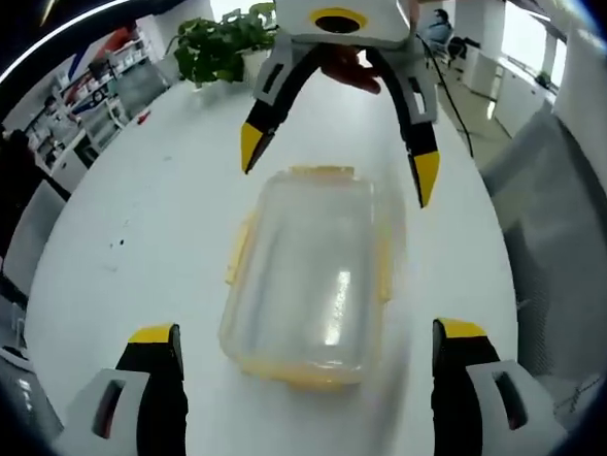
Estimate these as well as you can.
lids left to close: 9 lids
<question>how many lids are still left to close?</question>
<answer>there are 9 lids left to close.</answer>
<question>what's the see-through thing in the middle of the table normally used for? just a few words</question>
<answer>storing food or small items</answer>
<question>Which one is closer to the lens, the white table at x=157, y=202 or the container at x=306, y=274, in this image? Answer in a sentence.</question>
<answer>That would be the container.</answer>
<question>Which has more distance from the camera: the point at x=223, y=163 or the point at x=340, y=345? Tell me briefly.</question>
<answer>the point at x=223, y=163</answer>
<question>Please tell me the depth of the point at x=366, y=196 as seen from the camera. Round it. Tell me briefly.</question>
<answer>11 in from the camera.</answer>
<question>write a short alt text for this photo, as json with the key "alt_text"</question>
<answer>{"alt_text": "wrist camera view of grippers around a clear plastic container on a white table in an office"}</answer>
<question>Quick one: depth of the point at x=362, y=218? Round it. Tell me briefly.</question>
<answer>Roughly 10 in.</answer>
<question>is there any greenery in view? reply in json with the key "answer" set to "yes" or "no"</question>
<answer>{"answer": "yes"}</answer>
